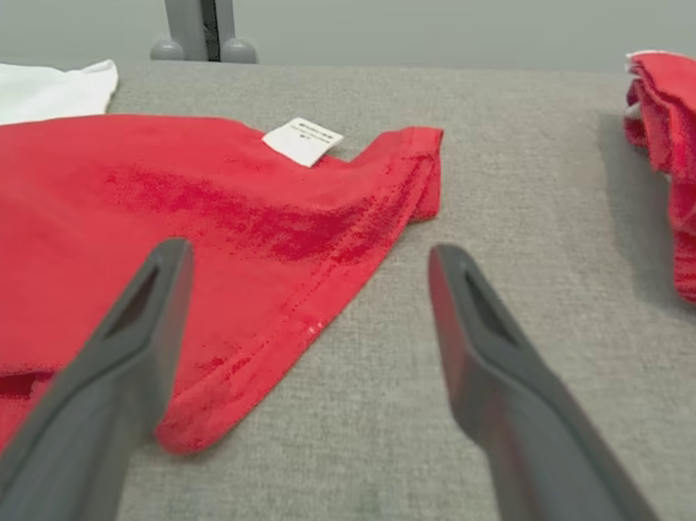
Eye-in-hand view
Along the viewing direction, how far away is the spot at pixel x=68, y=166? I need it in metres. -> 0.199 m.
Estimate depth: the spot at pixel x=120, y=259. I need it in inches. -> 7.1 in.
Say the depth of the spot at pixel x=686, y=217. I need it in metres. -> 0.190 m.
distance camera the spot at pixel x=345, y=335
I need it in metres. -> 0.196 m.
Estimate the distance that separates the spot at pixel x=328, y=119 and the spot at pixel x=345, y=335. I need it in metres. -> 0.143 m.
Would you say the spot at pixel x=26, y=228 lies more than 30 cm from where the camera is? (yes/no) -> No.
